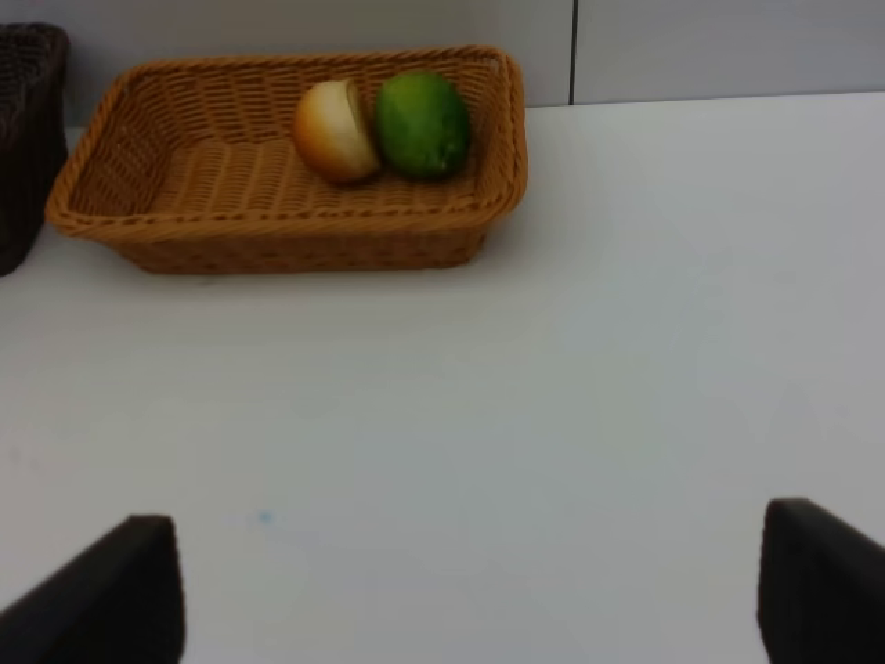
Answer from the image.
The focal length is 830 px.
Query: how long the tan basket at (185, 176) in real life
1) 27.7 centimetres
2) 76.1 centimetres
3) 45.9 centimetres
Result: 1)
